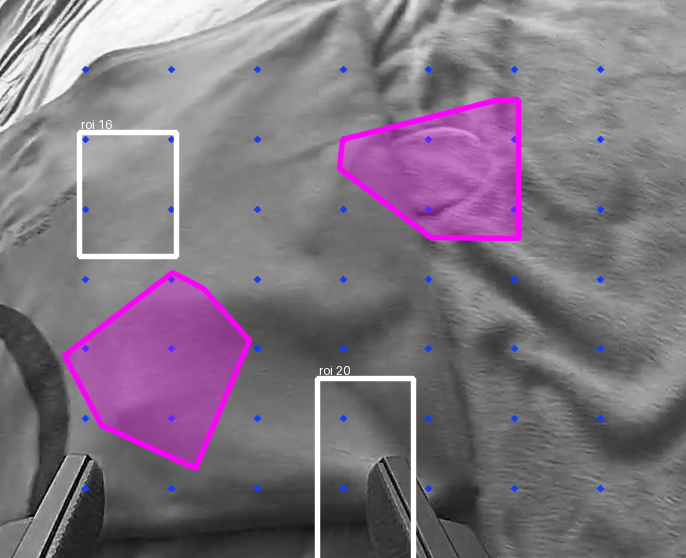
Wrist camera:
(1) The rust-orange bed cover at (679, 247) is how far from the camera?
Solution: 0.217 metres
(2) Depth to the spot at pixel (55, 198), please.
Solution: 0.334 metres
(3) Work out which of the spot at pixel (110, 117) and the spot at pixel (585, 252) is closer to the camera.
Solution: the spot at pixel (585, 252)
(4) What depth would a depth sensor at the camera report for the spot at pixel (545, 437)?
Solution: 0.204 metres
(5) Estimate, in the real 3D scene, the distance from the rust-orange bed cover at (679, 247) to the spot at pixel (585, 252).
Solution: 0.040 metres
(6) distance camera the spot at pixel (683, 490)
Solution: 0.185 metres
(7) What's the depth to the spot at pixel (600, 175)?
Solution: 0.244 metres
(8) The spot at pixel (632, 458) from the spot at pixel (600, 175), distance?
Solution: 0.115 metres
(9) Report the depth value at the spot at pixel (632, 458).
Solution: 0.194 metres
